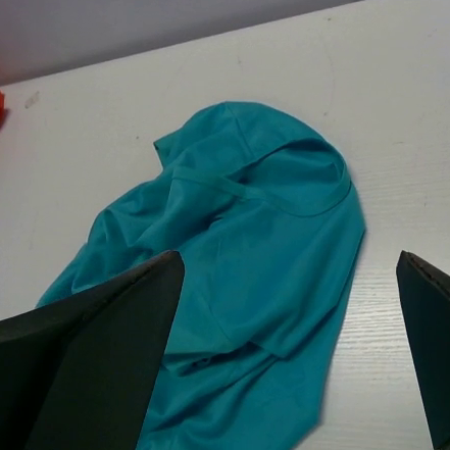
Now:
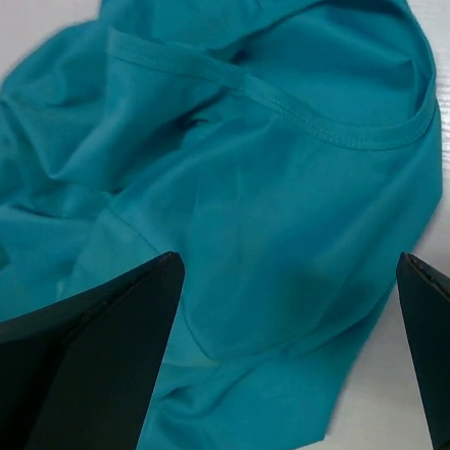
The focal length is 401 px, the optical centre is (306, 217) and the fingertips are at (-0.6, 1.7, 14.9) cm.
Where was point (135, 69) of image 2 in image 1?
[186, 183]
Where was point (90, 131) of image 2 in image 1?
[155, 221]
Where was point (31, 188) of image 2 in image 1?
[107, 270]
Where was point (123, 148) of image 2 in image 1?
[175, 227]
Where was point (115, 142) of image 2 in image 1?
[171, 222]
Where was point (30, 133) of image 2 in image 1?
[120, 224]
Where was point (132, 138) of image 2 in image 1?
[180, 221]
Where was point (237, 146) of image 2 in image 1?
[242, 220]
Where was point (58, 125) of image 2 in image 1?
[135, 222]
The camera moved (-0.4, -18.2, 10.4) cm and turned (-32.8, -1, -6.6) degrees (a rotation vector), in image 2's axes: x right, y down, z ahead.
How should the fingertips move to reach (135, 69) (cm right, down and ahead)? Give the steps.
Match in image 1: (186, 183)
Lens distortion: small
Corrected for the turn = (186, 183) rotated by (32.8, 1, 6.6) degrees = (184, -110)
Disparity in y = -110 − 69 = -179 px
Pixels from centre = -110 − 217 = -327 px
Depth = (focal length × move down − pixels from centre × move ahead) ÷ disparity = (401 × (-18.2) − (-327) × 10.4) ÷ (-179) = (-7298.2 − (-3400.8)) ÷ (-179) = -3897.4 ÷ (-179) = 21.8 cm
Right of the camera = (x − centre x) × depth ÷ focal length = (135 − 306) × 21.8 ÷ 401 = -9.3 cm
Down from the camera = (y − centre y) × depth ÷ focal length = (69 − 217) × 21.8 ÷ 401 = -8.0 cm
Offset = (right, down, depth) − fingertips = (-9.3, -8.0, 21.8) − (-0.6, 1.7, 14.9) = (-8.7, -9.7, 6.9) cm
Between the fingers? no
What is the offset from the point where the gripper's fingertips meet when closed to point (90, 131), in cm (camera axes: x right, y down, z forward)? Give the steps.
Match in image 1: (155, 221)
Lens distortion: small
Corrected for the turn = (155, 221) rotated by (32.8, 1, 6.6) degrees = (150, -57)
Disparity in y = -57 − 131 = -188 px
Pixels from centre = -57 − 217 = -274 px
Depth = (focal length × move down − pixels from centre × move ahead) ÷ disparity = (401 × (-18.2) − (-274) × 10.4) ÷ (-188) = (-7298.2 − (-2849.6)) ÷ (-188) = -4448.6 ÷ (-188) = 23.7 cm
Right of the camera ≈ -12.9 cm
Down from the camera ≈ -5.2 cm
Offset = (right, down, depth) − fingertips = (-12.9, -5.2, 23.7) − (-0.6, 1.7, 14.9) = (-12.3, -6.9, 8.8) cm
Between the fingers? no
